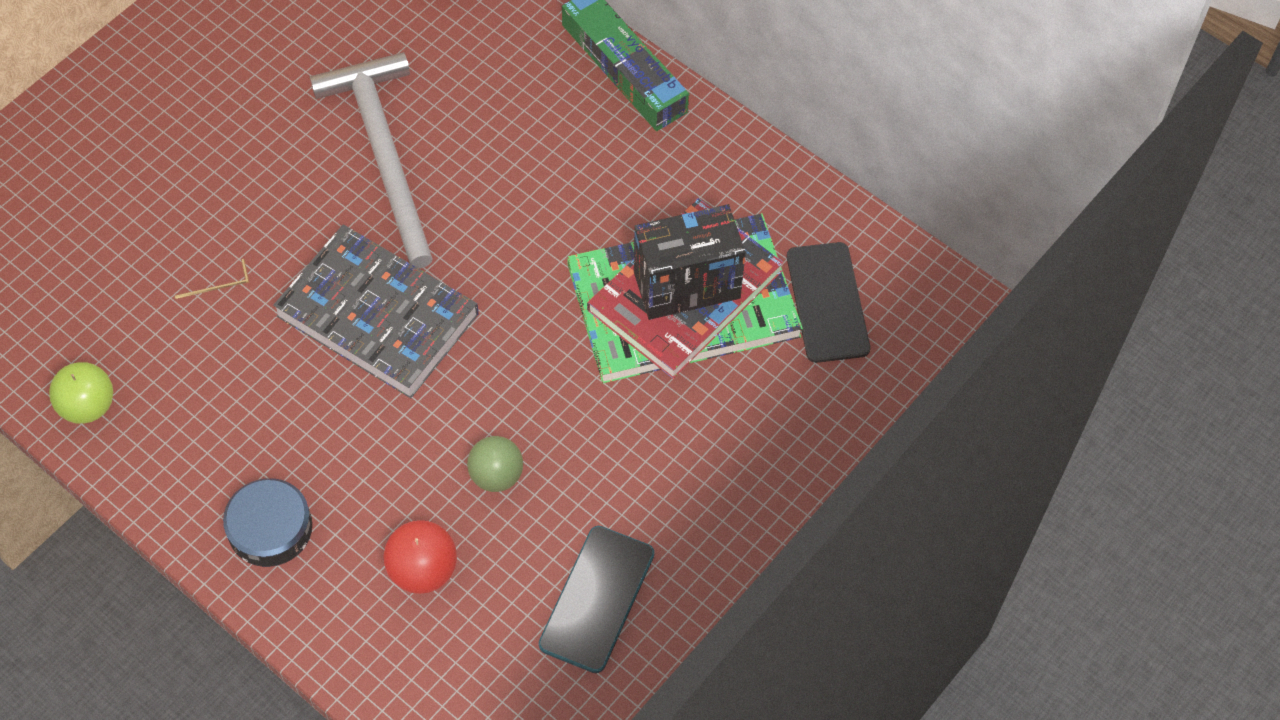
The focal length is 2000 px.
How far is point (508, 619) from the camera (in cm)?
197.8
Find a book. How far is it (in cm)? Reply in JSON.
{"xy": [376, 310], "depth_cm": 211.5}
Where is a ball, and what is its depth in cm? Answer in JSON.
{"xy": [495, 464], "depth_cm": 199.9}
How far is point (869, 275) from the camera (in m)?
2.171
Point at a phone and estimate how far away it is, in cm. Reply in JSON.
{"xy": [828, 302], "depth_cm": 214.5}
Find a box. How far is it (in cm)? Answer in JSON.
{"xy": [688, 261], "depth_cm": 202.1}
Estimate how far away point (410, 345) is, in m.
2.095
